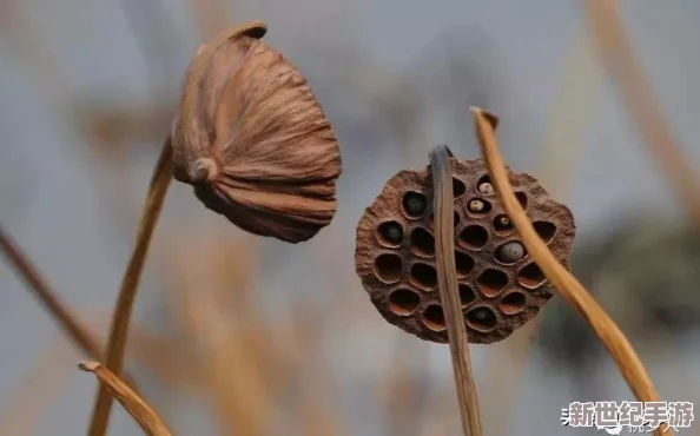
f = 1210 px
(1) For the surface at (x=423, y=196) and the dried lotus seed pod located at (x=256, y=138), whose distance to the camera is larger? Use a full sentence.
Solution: For the surface at (x=423, y=196) versus the dried lotus seed pod located at (x=256, y=138), the deeper object is the surface at (x=423, y=196).
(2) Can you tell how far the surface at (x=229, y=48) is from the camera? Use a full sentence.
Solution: Judging by eye, the surface at (x=229, y=48) is 507 millimeters from the camera.
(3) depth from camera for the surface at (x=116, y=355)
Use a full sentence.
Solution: The camera depth at the surface at (x=116, y=355) is 556 millimeters.
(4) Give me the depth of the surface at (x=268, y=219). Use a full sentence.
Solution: The camera depth at the surface at (x=268, y=219) is 513 millimeters.
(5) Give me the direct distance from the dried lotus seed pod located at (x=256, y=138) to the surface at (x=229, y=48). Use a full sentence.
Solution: The distance from the dried lotus seed pod located at (x=256, y=138) to the surface at (x=229, y=48) is 40 millimeters.
